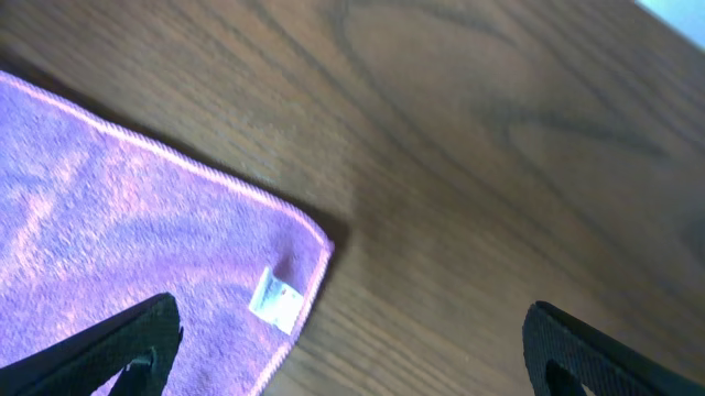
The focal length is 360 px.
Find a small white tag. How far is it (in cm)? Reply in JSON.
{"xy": [275, 299], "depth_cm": 18.5}
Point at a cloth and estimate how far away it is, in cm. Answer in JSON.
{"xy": [132, 242], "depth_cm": 18.0}
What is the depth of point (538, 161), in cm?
19.8
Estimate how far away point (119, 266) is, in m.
0.180
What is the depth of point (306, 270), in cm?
18.7
